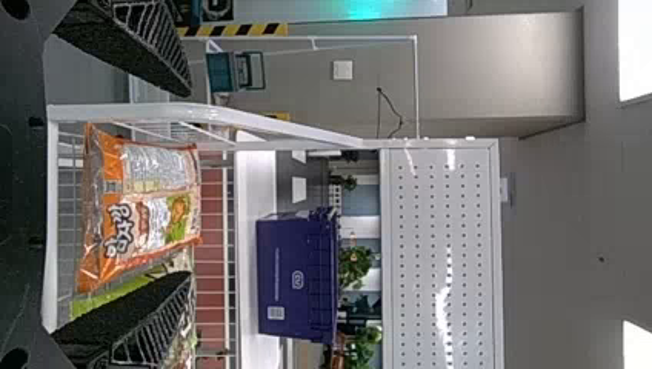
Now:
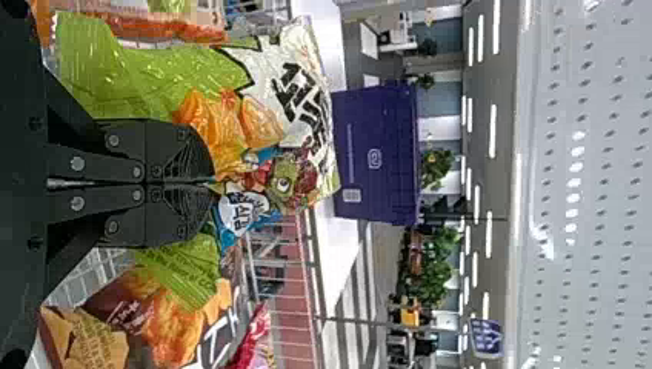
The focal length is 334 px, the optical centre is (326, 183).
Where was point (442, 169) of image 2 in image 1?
[363, 268]
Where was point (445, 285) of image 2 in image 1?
out of view
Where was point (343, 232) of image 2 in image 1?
[265, 348]
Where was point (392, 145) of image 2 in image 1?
[314, 269]
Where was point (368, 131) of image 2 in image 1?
[293, 255]
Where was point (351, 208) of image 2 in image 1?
[274, 325]
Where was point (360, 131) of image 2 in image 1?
[286, 255]
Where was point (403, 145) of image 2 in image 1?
[323, 269]
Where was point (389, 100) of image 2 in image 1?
[312, 231]
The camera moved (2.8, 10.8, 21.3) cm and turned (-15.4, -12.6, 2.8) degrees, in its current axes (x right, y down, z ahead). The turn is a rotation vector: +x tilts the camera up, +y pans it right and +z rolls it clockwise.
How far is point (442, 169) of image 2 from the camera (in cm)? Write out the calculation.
Same point in image 1: (363, 268)
Lens distortion: small
Corrected for the turn = (363, 268) rotated by (15.4, 12.6, -2.8) degrees = (441, 174)
Shift in y = 174 - 169 = 5 px, too small to triangulate
Estimated depth ≈ 816.9 cm
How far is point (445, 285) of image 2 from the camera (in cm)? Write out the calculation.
Same point in image 1: out of view, so can't triangulate
Estimated depth ≈ 868.1 cm
